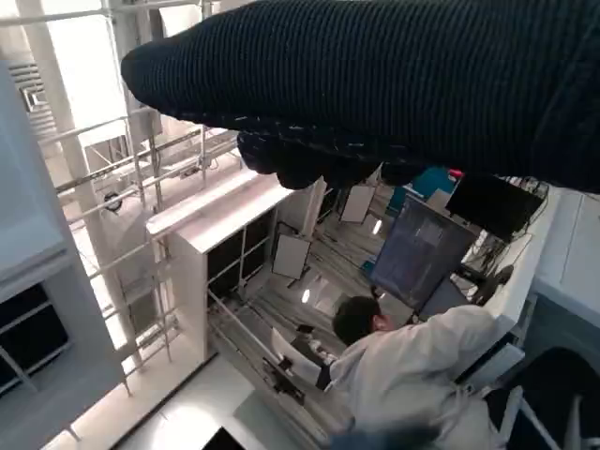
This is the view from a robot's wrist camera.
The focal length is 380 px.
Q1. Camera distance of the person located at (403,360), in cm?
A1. 97.4 centimeters.

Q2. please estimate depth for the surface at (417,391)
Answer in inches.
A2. Around 37.3 inches.

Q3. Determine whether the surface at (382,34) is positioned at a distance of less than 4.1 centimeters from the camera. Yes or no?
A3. no

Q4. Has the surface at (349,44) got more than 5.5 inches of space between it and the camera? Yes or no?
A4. no

